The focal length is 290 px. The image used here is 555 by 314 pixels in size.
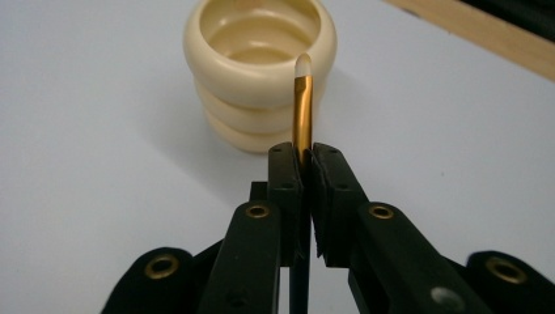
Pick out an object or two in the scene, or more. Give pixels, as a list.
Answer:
- brush [303, 107]

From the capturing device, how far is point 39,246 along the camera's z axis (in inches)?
8.38

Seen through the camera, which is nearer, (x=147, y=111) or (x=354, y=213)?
(x=354, y=213)

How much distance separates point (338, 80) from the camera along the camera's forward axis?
0.289 m

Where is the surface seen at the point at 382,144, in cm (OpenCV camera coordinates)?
(9.7, -1.1, 26.0)

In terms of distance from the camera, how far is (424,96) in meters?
0.286

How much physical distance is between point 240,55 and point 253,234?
0.217 metres

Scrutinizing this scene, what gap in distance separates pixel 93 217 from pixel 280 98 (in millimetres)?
175

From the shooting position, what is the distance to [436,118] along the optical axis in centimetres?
27.5

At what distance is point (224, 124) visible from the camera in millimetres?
224

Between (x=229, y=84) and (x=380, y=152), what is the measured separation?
153mm

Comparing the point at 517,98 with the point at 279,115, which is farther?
the point at 517,98

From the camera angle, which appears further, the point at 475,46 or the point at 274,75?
the point at 475,46

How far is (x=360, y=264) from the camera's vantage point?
73mm

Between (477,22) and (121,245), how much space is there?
1.564 ft

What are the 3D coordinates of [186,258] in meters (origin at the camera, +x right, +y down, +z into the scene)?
(-0.019, 0.021, 0.060)

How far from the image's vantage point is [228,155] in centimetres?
24.9

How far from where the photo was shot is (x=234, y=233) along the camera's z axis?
0.207ft
